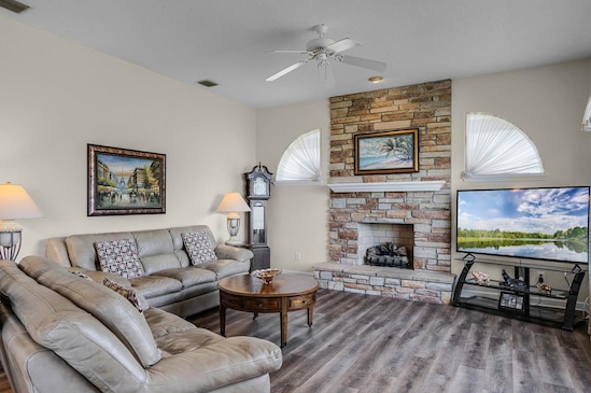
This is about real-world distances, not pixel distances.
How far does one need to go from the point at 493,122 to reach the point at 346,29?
2.64 m

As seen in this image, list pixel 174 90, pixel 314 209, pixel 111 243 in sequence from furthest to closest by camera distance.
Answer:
1. pixel 314 209
2. pixel 174 90
3. pixel 111 243

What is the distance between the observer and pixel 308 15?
11.2ft

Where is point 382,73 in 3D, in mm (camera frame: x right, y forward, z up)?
(1130, 5080, 1596)

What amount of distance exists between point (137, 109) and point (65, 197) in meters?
1.41

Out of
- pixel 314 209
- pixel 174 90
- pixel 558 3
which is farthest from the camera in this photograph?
pixel 314 209

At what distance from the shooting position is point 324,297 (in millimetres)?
5160

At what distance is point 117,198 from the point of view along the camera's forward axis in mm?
4468

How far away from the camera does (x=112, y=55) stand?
436cm

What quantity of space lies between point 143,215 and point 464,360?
384cm

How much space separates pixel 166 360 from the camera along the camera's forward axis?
169cm

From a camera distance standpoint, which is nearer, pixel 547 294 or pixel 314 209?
pixel 547 294

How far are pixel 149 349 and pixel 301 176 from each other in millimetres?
5086

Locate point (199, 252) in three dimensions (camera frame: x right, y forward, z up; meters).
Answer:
(-1.22, 4.85, -0.71)

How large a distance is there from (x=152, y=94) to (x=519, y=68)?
462cm

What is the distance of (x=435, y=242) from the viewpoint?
17.8 feet

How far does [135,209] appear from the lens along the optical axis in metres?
4.65

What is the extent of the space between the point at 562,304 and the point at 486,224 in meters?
1.24

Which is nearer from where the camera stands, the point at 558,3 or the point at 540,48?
the point at 558,3

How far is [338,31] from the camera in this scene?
377 centimetres

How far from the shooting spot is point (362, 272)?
544cm

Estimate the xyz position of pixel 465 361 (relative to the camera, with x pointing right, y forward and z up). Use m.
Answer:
(1.36, 3.13, -1.32)

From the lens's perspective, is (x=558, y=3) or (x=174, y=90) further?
(x=174, y=90)
